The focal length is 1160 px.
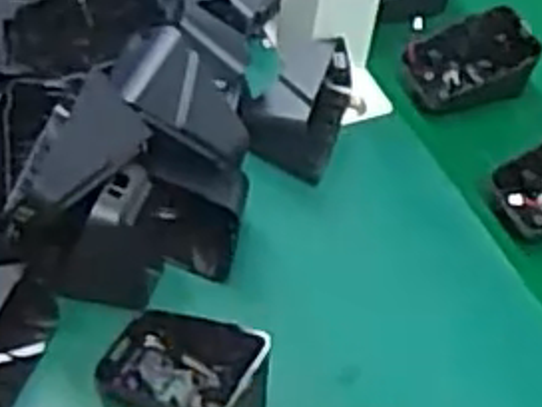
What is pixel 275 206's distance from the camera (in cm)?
58.0

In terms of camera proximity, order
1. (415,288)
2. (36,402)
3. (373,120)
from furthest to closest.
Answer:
(373,120) → (415,288) → (36,402)

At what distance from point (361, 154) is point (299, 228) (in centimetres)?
6.5

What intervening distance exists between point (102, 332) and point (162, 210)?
2.85 inches

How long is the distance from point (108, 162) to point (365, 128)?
0.594 ft

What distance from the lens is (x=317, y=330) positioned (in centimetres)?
53.6

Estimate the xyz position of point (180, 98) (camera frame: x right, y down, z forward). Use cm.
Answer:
(-4.2, -4.8, 53.3)

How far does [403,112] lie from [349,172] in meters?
0.056

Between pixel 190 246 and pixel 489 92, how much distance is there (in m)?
0.204

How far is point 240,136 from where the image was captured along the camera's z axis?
0.533 metres

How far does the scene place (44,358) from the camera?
0.505 metres

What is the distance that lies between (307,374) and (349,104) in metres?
0.163

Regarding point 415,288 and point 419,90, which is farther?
point 419,90

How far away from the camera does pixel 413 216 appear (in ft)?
1.892

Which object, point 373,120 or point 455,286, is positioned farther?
point 373,120

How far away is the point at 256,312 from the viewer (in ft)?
1.766

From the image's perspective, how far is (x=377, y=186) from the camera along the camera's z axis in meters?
0.595

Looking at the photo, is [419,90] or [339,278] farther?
[419,90]

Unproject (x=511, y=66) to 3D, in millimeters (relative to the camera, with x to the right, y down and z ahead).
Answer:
(132, -75, 638)

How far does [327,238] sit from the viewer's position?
0.568m

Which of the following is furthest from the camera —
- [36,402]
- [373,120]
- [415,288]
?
[373,120]

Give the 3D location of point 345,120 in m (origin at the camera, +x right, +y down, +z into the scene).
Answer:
(0.040, -0.045, 0.625)

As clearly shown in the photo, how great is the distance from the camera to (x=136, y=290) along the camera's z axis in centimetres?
53.9
